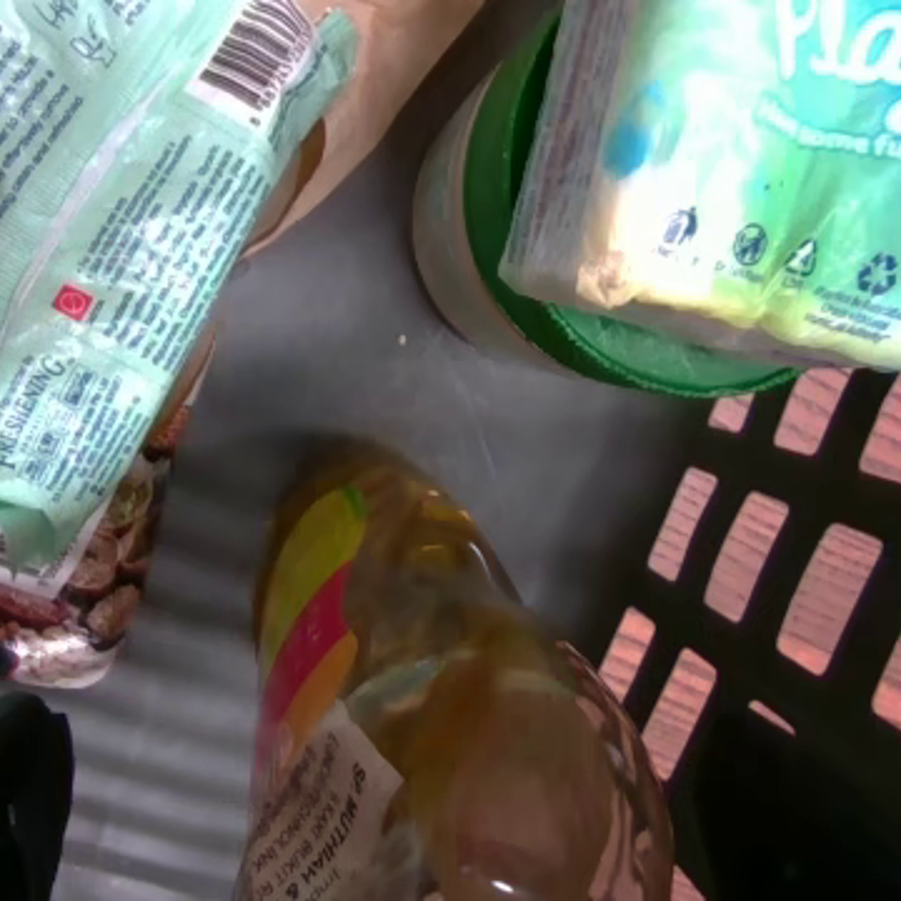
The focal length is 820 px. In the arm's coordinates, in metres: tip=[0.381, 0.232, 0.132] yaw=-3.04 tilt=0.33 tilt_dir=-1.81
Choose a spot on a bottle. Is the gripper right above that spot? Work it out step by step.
Bottle: pixel (456, 784)
Where the gripper would land: (369, 741)
Offset right in the picture ≈ 0.006 m
Offset up in the picture ≈ 0.005 m, after correcting for the viewing angle (in raw pixels, the point is below the landing spot)
Picture right, in the arm's axes = (cos(yaw), sin(yaw)) = (cos(-3.04), sin(-3.04)) = (-0.995, -0.101)
Picture up, in the arm's axes = (-sin(yaw), cos(yaw)) = (0.101, -0.995)
Move = offset right × picture right + offset up × picture up = 0.006 × (-0.995, -0.101) + 0.005 × (0.101, -0.995) = (-0.005, -0.006) m
Target = tip + move = (0.381, 0.232) + (-0.005, -0.006) = (0.376, 0.226) m
Distance to move = √((-0.005)² + (-0.006)²) = 0.008 m
Lined up (within 0.02 m)? 0.008 < 0.02, so yes
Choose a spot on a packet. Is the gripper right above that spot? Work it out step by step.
Packet: pixel (772, 133)
Where the gripper would land: (369, 741)
Offset right in the picture ≈ 0.042 m
Offset up in the picture ≈ 0.069 m
Picture right, in the arm's axes = (cos(yaw), sin(yaw)) = (cos(-3.04), sin(-3.04)) = (-0.995, -0.101)
Picture up, in the arm's axes = (-sin(yaw), cos(yaw)) = (0.101, -0.995)
Move = offset right × picture right + offset up × picture up = 0.042 × (-0.995, -0.101) + 0.069 × (0.101, -0.995) = (-0.035, -0.073) m
Target = tip + move = (0.381, 0.232) + (-0.035, -0.073) = (0.346, 0.159) m
Distance to move = √((-0.035)² + (-0.073)²) = 0.081 m
Lined up (within 0.02 m)? 0.081 ≥ 0.02, so no
